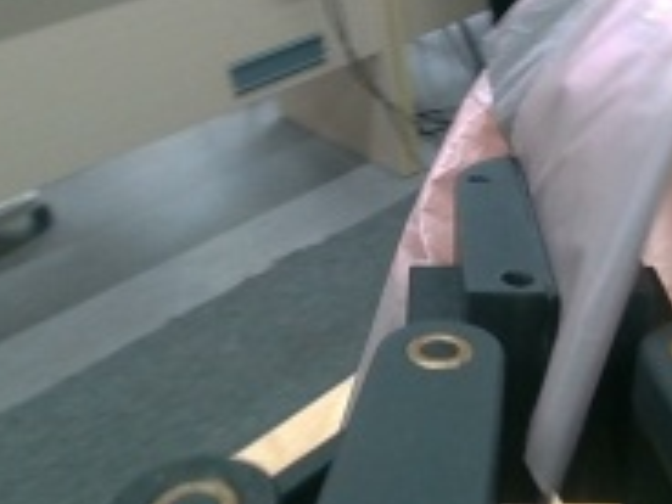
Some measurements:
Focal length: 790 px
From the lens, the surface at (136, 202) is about 6.4ft away.
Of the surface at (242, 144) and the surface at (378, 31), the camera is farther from the surface at (242, 144).
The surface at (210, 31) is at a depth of 4.7ft.
